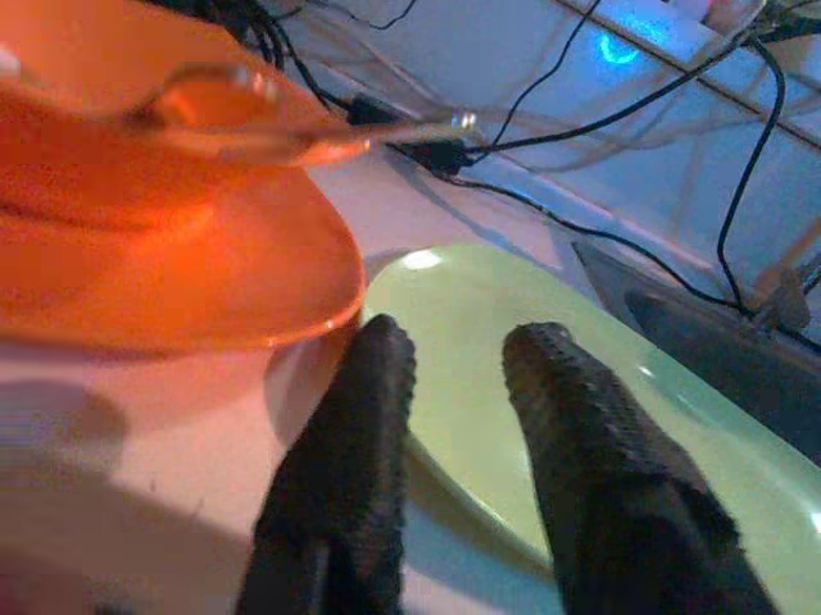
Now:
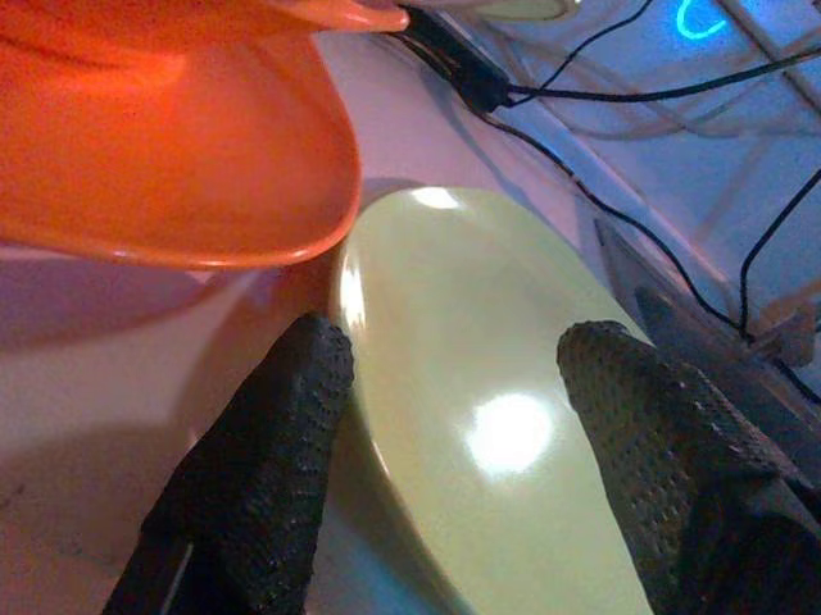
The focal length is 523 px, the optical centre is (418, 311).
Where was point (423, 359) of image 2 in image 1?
[446, 385]
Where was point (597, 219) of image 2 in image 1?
[574, 242]
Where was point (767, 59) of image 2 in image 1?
[681, 72]
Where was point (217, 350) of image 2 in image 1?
[291, 408]
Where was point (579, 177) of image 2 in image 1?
[548, 209]
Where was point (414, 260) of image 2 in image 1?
[420, 312]
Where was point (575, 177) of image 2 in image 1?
[545, 210]
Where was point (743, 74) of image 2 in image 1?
[665, 89]
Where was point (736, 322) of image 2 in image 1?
[733, 301]
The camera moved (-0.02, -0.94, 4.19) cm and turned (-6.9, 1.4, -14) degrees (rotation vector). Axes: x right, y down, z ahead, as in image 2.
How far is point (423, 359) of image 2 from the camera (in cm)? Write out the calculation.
In image 1: (446, 385)
Lens distortion: small
Without the rotation = (446, 385) rotated by (6.9, -1.4, 14) degrees = (422, 325)
Disparity in y = 325 - 359 = -34 px
Pixels from centre = 325 - 311 = 14 px
Depth = (focal length · move down - pixels from centre · move ahead) / disparity = (523 · (-0.94) - 14 · 4.19) / (-34) = (-491.62 - 58.66) / (-34) = -550.28 / (-34) = 16.2 cm
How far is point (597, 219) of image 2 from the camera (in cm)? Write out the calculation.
In image 1: (574, 242)
Lens distortion: small
Without the rotation = (574, 242) rotated by (6.9, -1.4, 14) degrees = (583, 217)
Disparity in x = 583 - 597 = -14 px
Pixels from centre = 583 - 418 = 165 px
Depth = (focal length · move right - pixels from centre · move ahead) / disparity = (523 · (-0.02) - 165 · 4.19) / (-14) = (-10.46 - 691.35) / (-14) = -701.81 / (-14) = 50.1 cm
